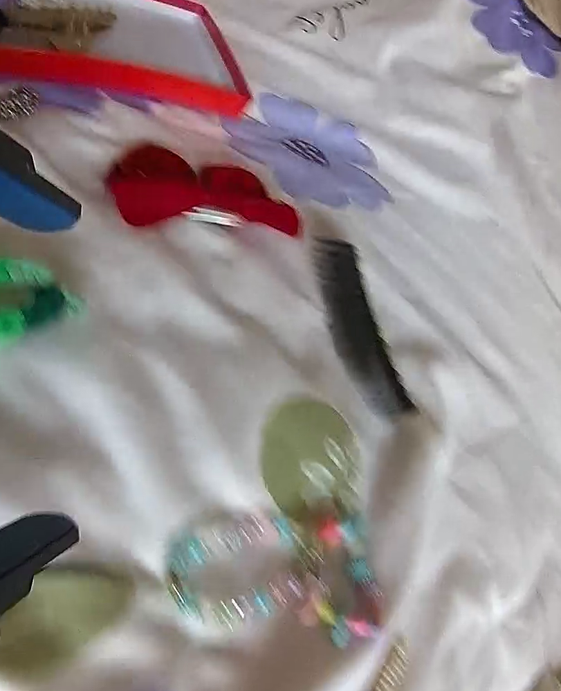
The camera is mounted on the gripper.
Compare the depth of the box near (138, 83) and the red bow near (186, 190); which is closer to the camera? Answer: The red bow.
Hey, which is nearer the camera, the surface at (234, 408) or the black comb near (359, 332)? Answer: The surface at (234, 408).
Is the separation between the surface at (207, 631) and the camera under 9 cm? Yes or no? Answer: No.
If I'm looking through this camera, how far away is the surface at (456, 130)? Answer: 42 cm.
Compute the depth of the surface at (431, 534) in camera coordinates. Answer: 26 cm.
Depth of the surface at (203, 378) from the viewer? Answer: 20 cm.
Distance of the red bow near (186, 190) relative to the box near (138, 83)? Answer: 14 cm.
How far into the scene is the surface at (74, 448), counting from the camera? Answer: 15 cm.
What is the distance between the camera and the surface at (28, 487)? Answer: 13 cm.
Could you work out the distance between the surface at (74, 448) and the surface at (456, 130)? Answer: 49 cm.
